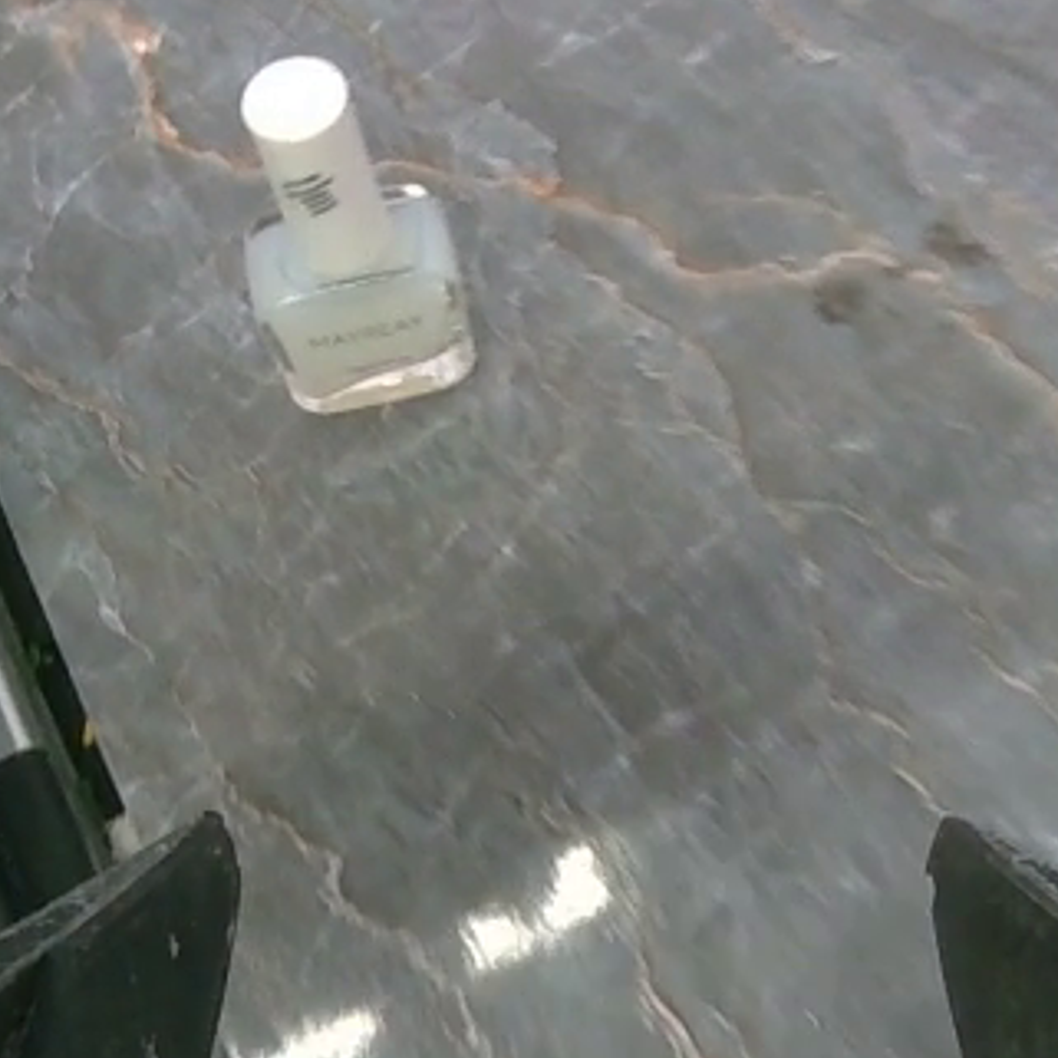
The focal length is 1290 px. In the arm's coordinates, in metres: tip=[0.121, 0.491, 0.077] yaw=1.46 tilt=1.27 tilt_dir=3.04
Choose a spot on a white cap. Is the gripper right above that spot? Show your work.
White cap: at (294, 110)
Spot straight below the gripper: (597, 962)
Gap right in the picture ≈ -0.041 m
Gap up in the picture ≈ 0.107 m
Picture right, in the arm's axes = (cos(yaw), sin(yaw)) = (cos(1.46), sin(1.46)) = (0.111, 0.994)
Picture up, in the arm's axes = (-sin(yaw), cos(yaw)) = (-0.994, 0.111)
Move = gap right · picture right + gap up · picture up = -0.041 · (0.111, 0.994) + 0.107 · (-0.994, 0.111) = (-0.111, -0.029) m
New position = tip + move = (0.121, 0.491) + (-0.111, -0.029) = (0.010, 0.462) m
Length of the move = √((-0.111)² + (-0.029)²) = 0.115 m
Lined up (within 0.02 m)? 0.115 ≥ 0.02, so no
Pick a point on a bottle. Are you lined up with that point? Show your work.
Bottle: at (354, 275)
Spot straight below the gripper: (597, 962)
Gap right in the picture ≈ -0.039 m
Gap up in the picture ≈ 0.103 m
Picture right, in the arm's axes = (cos(yaw), sin(yaw)) = (cos(1.46), sin(1.46)) = (0.111, 0.994)
Picture up, in the arm's axes = (-sin(yaw), cos(yaw)) = (-0.994, 0.111)
Move = gap right · picture right + gap up · picture up = -0.039 · (0.111, 0.994) + 0.103 · (-0.994, 0.111) = (-0.107, -0.027) m
New position = tip + move = (0.121, 0.491) + (-0.107, -0.027) = (0.014, 0.464) m
Length of the move = √((-0.107)² + (-0.027)²) = 0.110 m
Lined up (within 0.02 m)? 0.110 ≥ 0.02, so no
